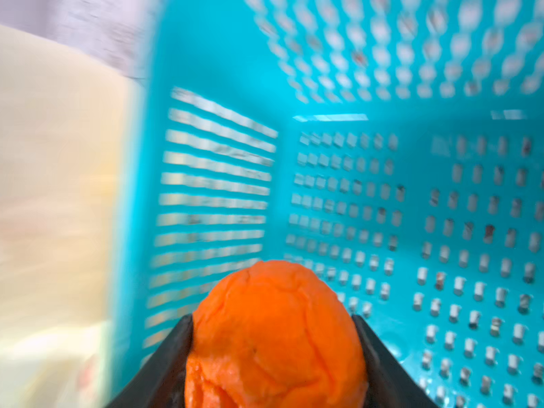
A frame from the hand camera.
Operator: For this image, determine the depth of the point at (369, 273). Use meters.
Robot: It's 0.155 meters away.
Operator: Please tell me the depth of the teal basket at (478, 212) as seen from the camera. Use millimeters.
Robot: Maybe 128 millimeters.
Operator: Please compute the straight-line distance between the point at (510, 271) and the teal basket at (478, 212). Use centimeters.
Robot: Close to 3.2 centimeters.
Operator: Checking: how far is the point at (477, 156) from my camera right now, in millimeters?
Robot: Approximately 128 millimeters.
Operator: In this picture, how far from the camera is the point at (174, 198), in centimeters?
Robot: Looks like 12.6 centimeters.
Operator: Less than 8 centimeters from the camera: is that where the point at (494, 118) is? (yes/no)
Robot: No
